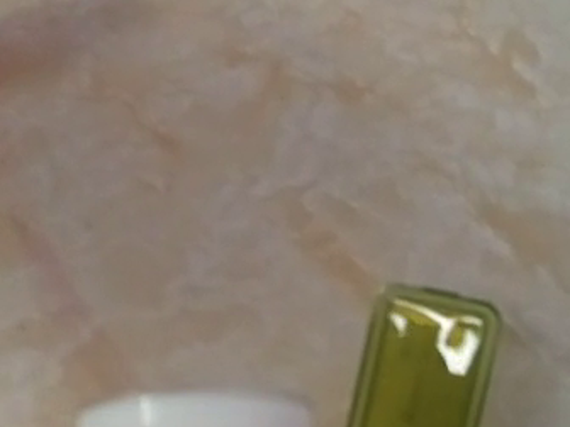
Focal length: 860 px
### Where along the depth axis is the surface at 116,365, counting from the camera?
244 mm

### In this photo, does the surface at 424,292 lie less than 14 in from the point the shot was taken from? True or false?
true

